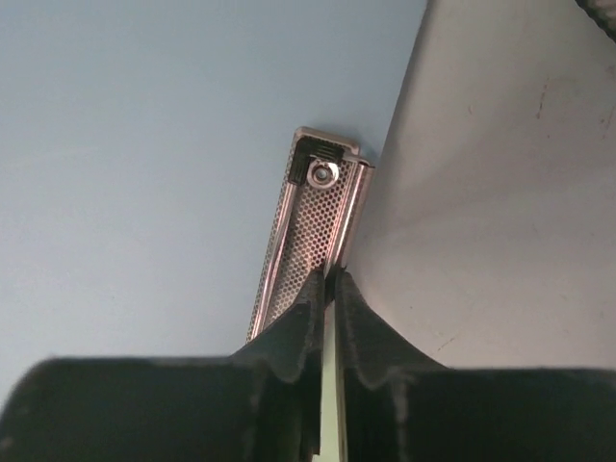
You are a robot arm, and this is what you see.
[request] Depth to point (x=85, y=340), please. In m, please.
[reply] 0.166 metres
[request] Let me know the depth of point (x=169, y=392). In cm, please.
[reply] 3.3 centimetres
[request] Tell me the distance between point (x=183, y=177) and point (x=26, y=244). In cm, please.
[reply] 6.3 centimetres
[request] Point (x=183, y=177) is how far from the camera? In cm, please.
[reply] 14.6 centimetres
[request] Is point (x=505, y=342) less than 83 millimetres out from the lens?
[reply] no
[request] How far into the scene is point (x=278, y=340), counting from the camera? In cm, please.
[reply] 8.6 centimetres
